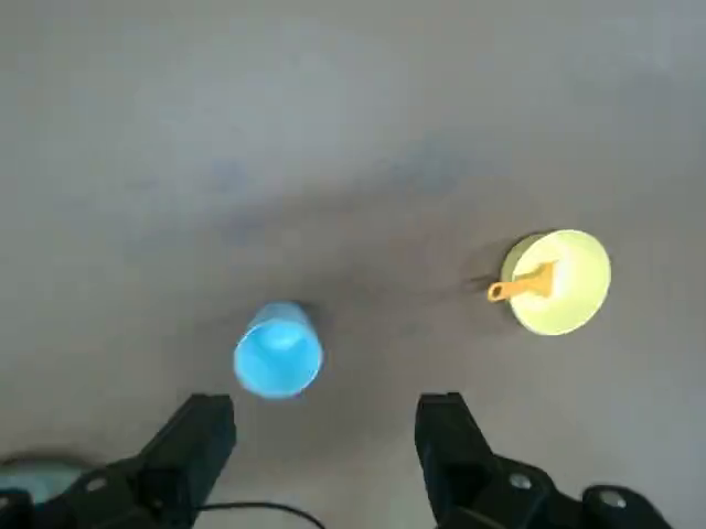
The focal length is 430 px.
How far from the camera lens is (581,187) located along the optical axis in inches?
19.01

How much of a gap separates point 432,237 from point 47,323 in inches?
15.90

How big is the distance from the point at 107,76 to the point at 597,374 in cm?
64.4

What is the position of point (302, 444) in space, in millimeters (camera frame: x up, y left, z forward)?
(-209, 64, 505)

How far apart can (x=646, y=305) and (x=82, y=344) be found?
25.96 inches

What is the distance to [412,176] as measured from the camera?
447 millimetres

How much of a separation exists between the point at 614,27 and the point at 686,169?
189 millimetres

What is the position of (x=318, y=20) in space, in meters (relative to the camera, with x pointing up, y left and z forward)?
(0.233, 0.036, 0.396)

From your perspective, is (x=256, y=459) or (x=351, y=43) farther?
(x=256, y=459)

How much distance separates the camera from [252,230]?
43.3 centimetres

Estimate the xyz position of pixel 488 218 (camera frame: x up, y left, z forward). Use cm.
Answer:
(5.6, -14.6, 47.3)

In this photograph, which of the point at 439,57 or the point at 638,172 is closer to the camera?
the point at 439,57

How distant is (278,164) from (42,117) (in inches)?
8.28

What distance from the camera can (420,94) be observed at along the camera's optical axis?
1.403ft

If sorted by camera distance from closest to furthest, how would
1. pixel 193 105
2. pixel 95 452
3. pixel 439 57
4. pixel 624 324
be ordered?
pixel 193 105 < pixel 439 57 < pixel 95 452 < pixel 624 324

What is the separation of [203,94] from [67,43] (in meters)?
0.12

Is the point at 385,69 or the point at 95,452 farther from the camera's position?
the point at 95,452

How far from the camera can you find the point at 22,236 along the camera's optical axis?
0.40 metres

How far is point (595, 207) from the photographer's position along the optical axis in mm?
492

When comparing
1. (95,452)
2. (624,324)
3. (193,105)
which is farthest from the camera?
(624,324)

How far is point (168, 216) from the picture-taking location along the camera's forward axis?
41.6 cm

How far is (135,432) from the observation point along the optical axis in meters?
0.47

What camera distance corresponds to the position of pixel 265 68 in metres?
0.40
